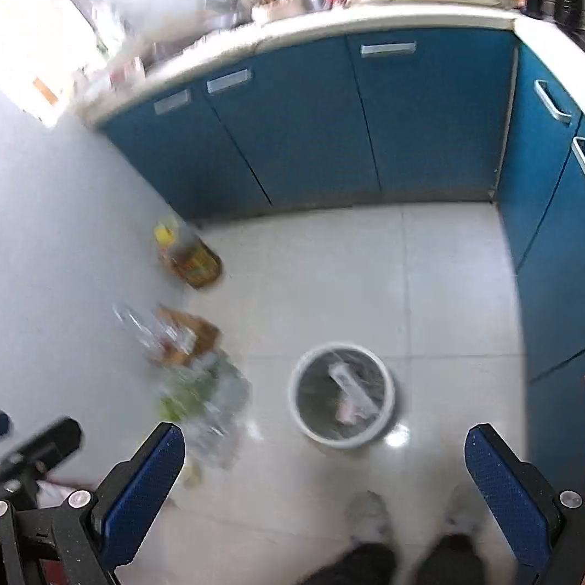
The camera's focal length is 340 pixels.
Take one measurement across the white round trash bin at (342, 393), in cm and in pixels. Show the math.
Real size ~ 25.7 cm
Edges: (288, 395), (395, 395)
Apparent size = 395 - 288 = 107 px
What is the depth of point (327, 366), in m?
0.881
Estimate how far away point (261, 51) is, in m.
0.601
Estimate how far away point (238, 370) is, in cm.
116.0
